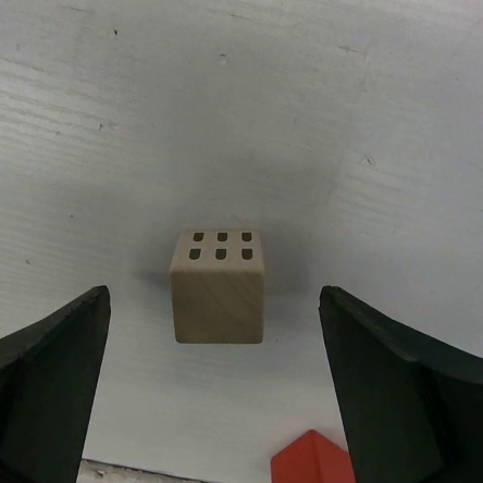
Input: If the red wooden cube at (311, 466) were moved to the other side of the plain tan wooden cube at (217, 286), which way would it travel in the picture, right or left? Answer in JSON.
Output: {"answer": "left"}
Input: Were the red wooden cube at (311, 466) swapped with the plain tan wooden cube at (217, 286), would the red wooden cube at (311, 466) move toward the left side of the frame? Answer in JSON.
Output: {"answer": "yes"}
